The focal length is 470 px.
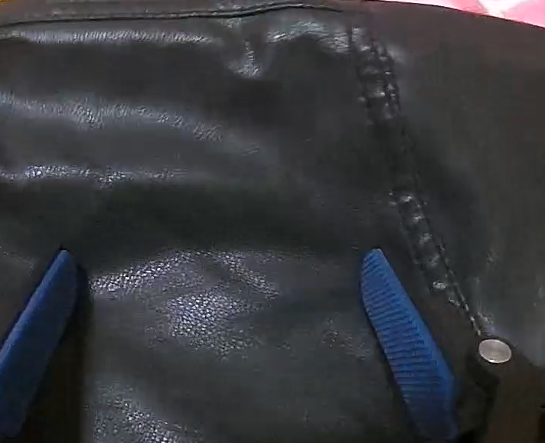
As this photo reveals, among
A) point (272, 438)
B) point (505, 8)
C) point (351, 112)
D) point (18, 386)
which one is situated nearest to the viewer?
point (18, 386)

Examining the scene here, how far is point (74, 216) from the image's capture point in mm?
105

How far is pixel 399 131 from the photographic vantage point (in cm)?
11.8

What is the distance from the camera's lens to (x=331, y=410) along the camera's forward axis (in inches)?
4.00

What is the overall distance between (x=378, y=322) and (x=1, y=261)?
9.0 centimetres

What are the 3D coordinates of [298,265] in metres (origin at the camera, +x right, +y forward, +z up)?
(0.006, 0.114, -0.011)

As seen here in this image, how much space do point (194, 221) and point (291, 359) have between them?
4.0 centimetres

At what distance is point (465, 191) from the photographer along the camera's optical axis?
11.9 cm

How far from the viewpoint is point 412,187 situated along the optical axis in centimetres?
12.0

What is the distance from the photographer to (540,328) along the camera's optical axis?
0.114 metres

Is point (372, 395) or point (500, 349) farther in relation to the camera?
point (372, 395)

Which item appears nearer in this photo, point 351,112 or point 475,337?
point 475,337

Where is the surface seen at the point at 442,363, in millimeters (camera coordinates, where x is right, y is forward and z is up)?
(30, 78, -26)

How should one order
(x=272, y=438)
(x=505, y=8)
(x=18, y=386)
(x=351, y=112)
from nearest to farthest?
1. (x=18, y=386)
2. (x=272, y=438)
3. (x=351, y=112)
4. (x=505, y=8)

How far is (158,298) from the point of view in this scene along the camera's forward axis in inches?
4.18

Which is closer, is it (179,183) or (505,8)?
(179,183)

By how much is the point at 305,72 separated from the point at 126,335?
0.078m

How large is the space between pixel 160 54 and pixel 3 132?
0.153 ft

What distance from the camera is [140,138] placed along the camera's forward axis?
4.38 inches

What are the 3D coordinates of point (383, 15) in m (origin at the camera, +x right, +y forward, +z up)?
(0.034, 0.125, 0.058)

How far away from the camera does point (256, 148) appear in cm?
11.6

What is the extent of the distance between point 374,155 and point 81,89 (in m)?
0.078

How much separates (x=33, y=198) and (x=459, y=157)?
110 mm
